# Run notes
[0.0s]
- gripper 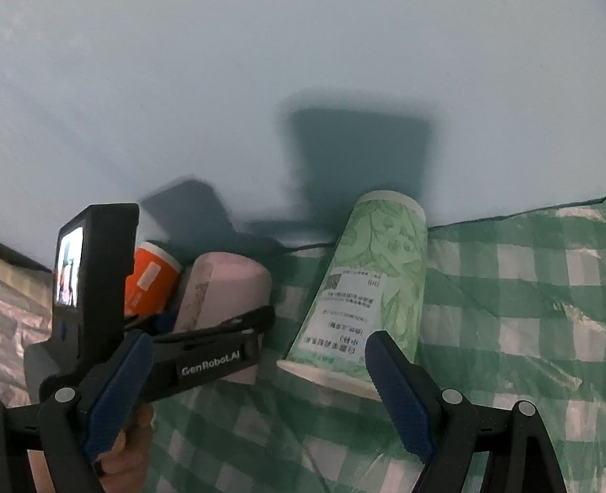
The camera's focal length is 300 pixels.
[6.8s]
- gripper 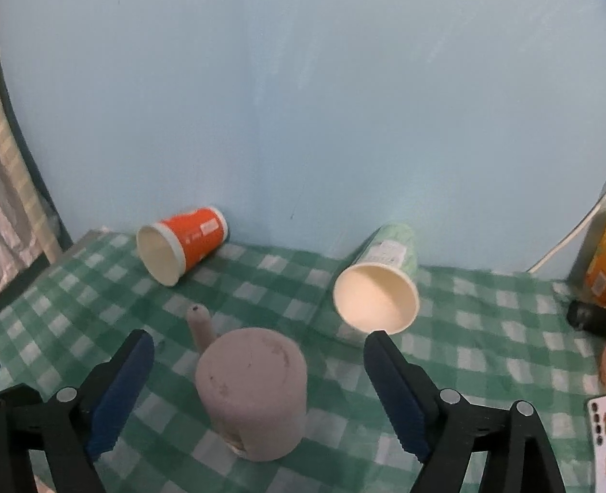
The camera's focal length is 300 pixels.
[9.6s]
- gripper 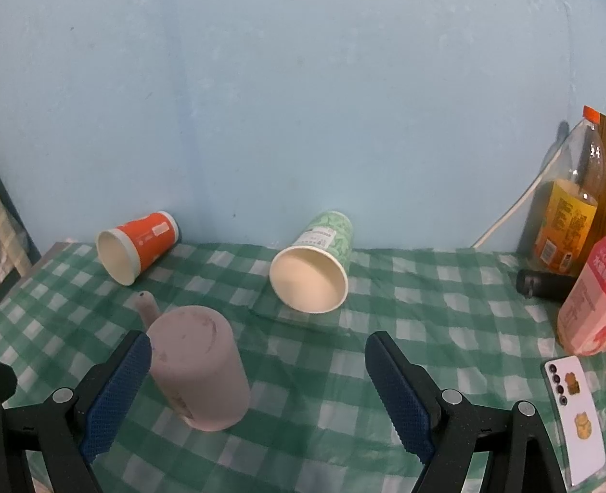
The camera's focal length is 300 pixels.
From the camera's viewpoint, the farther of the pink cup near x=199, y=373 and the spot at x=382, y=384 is the pink cup near x=199, y=373.
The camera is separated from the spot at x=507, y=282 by 14.0 inches.
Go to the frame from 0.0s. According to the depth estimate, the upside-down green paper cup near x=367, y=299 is 6.1 inches from the camera.
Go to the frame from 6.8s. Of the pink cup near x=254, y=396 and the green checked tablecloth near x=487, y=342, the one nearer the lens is the pink cup.
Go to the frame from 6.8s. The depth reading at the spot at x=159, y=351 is 10.8 inches.
